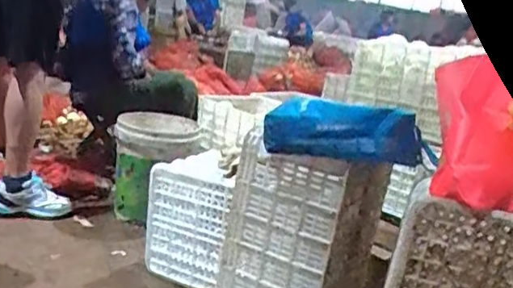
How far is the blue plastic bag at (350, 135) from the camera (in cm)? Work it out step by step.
Opposite edges: (262, 137), (435, 154)
Physical span: about 38.5 cm
Apparent span = sqrt((435 - 262)^2 + (154 - 137)^2) = 174 px
Focal length: about 590 px
Depth = focal length * physical span / apparent span = 590 * 38.5 / 174 = 130.5 cm
